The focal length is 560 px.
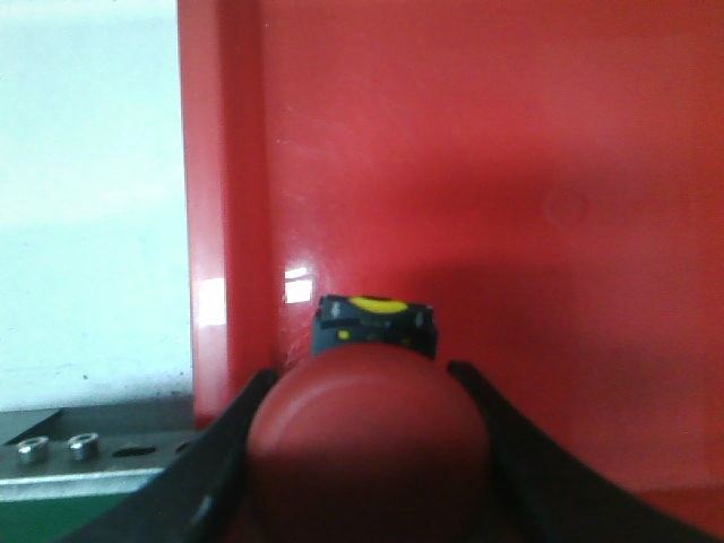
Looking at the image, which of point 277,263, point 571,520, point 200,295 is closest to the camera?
point 571,520

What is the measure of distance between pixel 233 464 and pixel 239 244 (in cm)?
11.8

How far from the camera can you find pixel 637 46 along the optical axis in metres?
0.22

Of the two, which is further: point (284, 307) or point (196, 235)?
point (284, 307)

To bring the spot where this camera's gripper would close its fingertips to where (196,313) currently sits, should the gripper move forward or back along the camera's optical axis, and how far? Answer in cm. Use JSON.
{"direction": "forward", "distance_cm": 6.6}

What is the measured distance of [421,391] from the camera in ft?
0.26

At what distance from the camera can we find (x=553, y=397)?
8.48 inches

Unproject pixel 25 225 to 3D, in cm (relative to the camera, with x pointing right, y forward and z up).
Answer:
(-12.7, 21.5, 1.2)

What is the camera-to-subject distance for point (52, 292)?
0.699 ft

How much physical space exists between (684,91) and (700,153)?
25 mm

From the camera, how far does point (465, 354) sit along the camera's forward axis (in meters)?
0.22

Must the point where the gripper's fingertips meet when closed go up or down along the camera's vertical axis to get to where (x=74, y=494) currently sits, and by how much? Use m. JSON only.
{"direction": "down", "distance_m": 0.028}

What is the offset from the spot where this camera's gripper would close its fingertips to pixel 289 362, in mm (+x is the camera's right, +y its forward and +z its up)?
(-29, 96, -8)

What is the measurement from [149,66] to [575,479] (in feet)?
0.69

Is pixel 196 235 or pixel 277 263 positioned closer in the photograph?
pixel 196 235

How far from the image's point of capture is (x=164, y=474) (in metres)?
0.08

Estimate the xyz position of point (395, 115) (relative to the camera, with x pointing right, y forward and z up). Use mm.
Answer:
(14, 216, 55)

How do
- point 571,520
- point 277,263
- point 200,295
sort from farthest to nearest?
point 277,263 > point 200,295 > point 571,520

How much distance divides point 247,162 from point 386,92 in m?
0.06

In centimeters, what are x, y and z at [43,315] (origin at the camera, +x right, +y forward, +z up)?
(-11.9, 21.3, -2.2)

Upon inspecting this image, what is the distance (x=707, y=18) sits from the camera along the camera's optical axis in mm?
219

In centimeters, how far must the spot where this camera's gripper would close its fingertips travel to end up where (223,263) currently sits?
8.7

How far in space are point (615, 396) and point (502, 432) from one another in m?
0.15

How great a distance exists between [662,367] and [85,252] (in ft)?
0.74

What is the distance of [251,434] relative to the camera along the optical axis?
8.5cm

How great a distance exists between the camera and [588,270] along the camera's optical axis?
8.55 inches

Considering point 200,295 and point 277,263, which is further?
point 277,263
